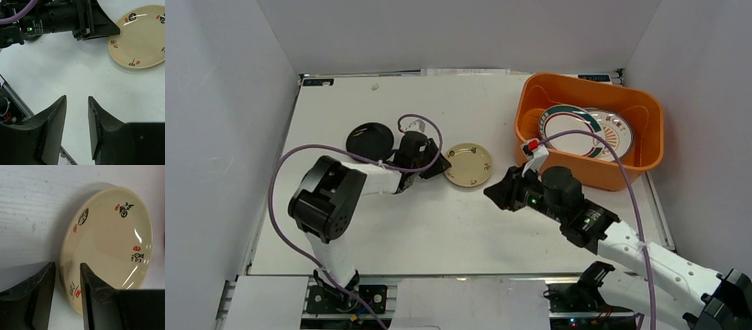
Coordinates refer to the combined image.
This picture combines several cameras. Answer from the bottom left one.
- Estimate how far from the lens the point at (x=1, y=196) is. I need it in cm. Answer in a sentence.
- Seen from the camera, the point at (x=1, y=196) lies at a depth of 11.3 centimeters.
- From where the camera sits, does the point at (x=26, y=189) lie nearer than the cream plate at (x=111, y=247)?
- Yes
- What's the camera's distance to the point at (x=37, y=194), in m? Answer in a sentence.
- From the viewpoint of this photo, the point at (x=37, y=194) is 0.131 meters away.
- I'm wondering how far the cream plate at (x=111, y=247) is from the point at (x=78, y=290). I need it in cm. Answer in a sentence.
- The cream plate at (x=111, y=247) lies at a distance from the point at (x=78, y=290) of about 6.8 centimeters.
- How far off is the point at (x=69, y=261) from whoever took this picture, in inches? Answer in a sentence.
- The z-distance from the camera to the point at (x=69, y=261) is 6.2 inches.
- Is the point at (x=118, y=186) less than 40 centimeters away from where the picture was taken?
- Yes
